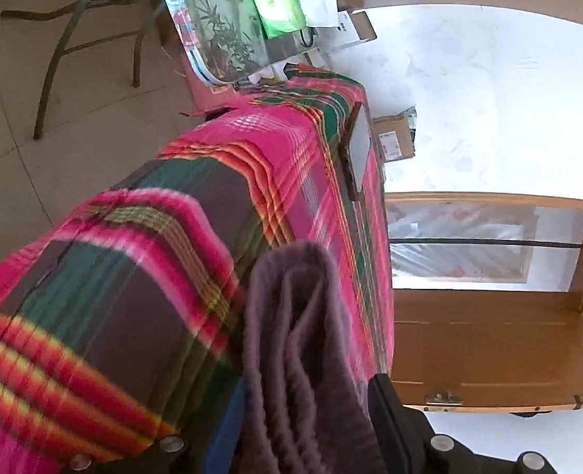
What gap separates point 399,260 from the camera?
2195 millimetres

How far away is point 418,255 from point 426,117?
106.1cm

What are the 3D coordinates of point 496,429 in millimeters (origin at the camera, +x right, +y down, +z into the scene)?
(1083, 956, 1190)

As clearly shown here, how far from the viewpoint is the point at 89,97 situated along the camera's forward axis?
0.748m

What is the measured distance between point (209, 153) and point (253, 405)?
0.123 metres

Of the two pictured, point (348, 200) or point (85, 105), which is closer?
point (348, 200)

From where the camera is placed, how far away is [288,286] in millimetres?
149

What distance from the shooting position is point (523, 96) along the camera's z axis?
113.2 centimetres

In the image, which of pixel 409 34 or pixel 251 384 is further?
pixel 409 34

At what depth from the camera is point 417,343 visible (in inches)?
64.38

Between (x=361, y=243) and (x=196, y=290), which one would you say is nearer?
(x=196, y=290)

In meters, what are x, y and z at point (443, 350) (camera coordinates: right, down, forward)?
(0.834, 0.590, 1.521)

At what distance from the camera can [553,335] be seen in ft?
4.375

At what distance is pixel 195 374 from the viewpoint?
0.368ft

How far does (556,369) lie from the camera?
110.6cm

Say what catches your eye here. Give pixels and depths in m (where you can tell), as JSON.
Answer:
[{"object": "purple garment", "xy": [301, 349]}, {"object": "plaid cloth", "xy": [129, 296], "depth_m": 0.091}]

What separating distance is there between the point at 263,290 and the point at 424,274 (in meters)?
2.270

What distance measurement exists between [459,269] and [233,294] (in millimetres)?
2255
